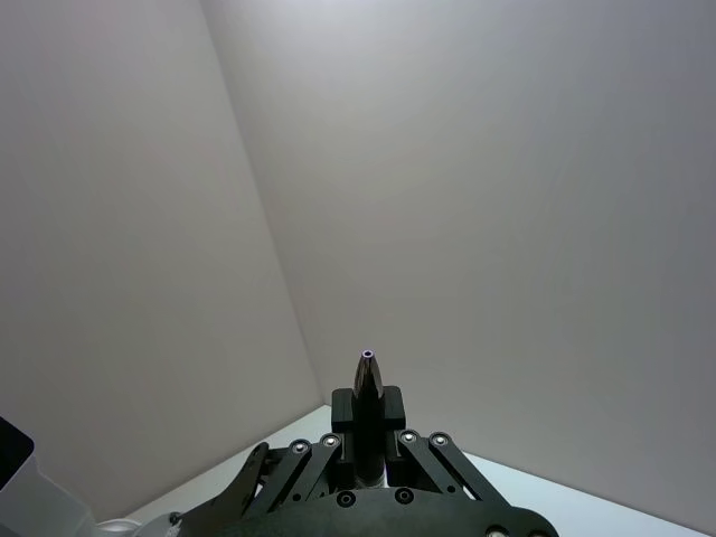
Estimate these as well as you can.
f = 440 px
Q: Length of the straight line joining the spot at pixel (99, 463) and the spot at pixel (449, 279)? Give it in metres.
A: About 0.676 metres
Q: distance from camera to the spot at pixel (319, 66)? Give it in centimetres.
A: About 66.6 centimetres
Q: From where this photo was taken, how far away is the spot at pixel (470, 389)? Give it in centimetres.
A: About 65.6 centimetres
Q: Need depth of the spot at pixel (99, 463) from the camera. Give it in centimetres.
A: About 75.6 centimetres
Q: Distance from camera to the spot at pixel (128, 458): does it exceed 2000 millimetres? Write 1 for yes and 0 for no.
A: 0
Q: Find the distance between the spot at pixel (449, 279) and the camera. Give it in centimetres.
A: About 61.3 centimetres
